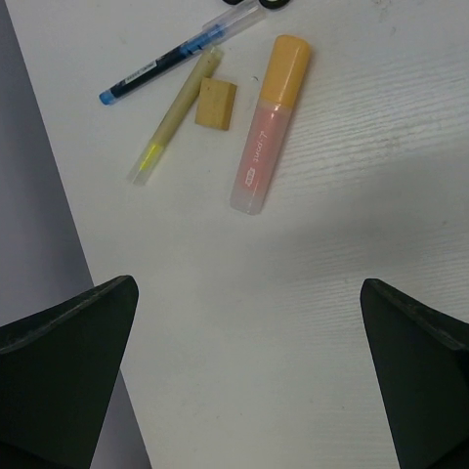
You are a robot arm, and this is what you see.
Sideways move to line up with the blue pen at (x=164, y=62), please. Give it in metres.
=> left by 0.066 m
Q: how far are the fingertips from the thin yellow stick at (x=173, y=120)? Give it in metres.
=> about 0.178 m
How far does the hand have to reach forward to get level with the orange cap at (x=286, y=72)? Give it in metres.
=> about 0.152 m
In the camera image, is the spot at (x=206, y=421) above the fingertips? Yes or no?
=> no
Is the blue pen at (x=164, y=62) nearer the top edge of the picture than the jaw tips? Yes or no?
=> yes
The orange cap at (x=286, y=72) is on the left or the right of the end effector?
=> right
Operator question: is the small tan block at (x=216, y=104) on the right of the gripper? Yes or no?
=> no
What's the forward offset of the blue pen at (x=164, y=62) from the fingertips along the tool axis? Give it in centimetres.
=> about 19.1 cm
